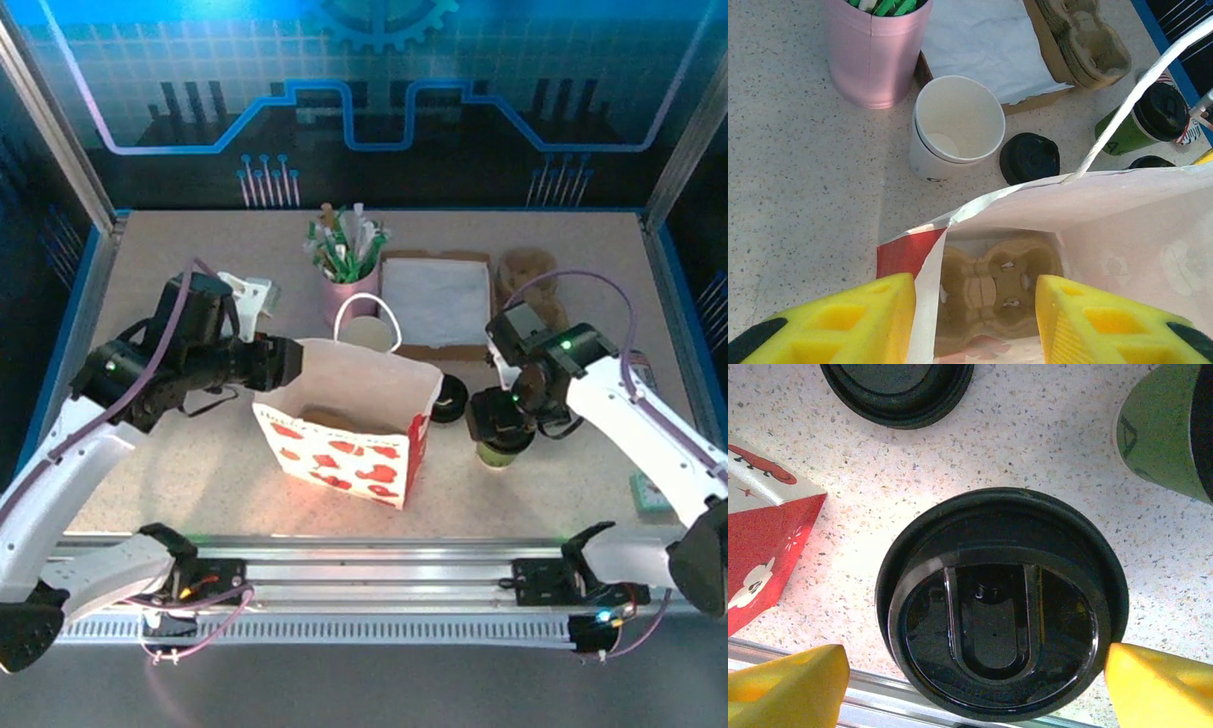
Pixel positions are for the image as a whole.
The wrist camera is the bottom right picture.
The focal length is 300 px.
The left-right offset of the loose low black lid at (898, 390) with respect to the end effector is 4.1 centimetres to the left.
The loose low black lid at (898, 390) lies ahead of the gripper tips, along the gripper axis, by 11.1 centimetres.
